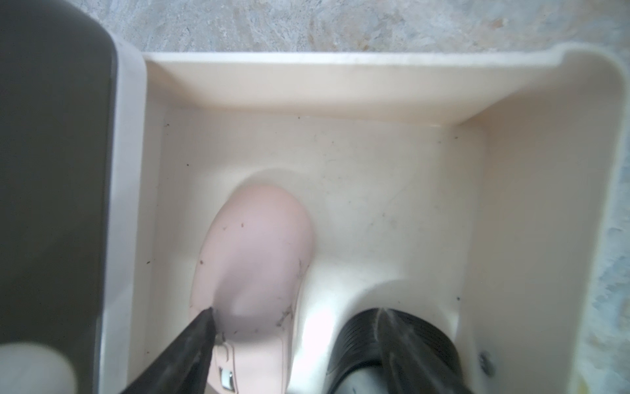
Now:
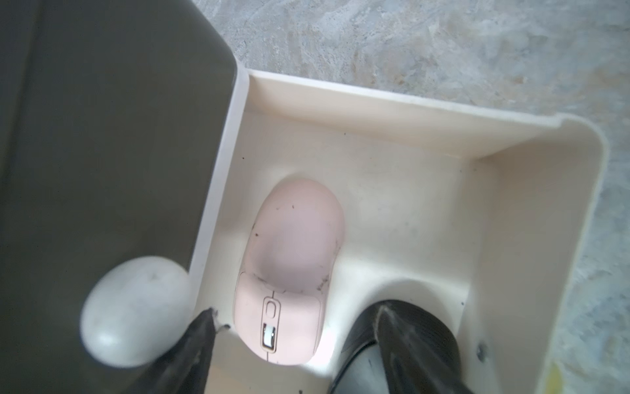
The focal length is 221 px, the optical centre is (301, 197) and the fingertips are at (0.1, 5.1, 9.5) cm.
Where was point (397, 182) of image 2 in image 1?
[370, 166]
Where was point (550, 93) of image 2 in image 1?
[535, 32]
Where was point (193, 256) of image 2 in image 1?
[103, 312]
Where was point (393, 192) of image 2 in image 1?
[365, 180]
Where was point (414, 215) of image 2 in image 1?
[392, 204]
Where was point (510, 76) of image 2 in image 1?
[487, 21]
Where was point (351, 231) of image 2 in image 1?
[321, 233]
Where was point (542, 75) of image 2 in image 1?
[524, 13]
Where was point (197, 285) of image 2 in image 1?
[124, 340]
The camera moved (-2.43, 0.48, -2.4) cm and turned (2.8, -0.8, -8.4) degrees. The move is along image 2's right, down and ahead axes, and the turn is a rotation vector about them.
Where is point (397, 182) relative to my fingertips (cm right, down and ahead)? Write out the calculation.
Match in image 1: (370, 166)
Lens distortion: small
With the camera's turn undone = (370, 166) rotated by (-2.8, 0.8, 8.4) degrees = (376, 187)
Parallax in x = 376 - 397 = -21 px
Pixels from centre = 376 - 301 = 75 px
Depth = (focal length · move right - pixels from centre · move ahead) / parallax = (221 · (-2.43) - 75 · (-2.4)) / (-21) = (-537.03 - (-180)) / (-21) = -357.03 / (-21) = 17.0 cm
Right of the camera = (x - centre x) · depth / focal length = (397 - 301) · 17.0 / 221 = 7.4 cm
Down from the camera = (y - centre y) · depth / focal length = (182 - 197) · 17.0 / 221 = -1.2 cm
From the fingertips = (right, down, depth) - fingertips = (7.4, -1.2, 17.0) - (0.1, 5.1, 9.5) = (7.3, -6.3, 7.5) cm
Between the fingers? no
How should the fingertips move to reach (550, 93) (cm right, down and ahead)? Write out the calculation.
Match in image 1: (535, 32)
Lens distortion: small, but non-square pixels can throw off triangulation
Depth by eye ≈ 18.6 cm
Right of the camera ≈ 21.0 cm
Down from the camera ≈ -8.2 cm
From the fingertips = (right, down, depth) - fingertips = (21.0, -8.2, 18.6) - (0.1, 5.1, 9.5) = (20.9, -13.3, 9.1) cm
Between the fingers? no
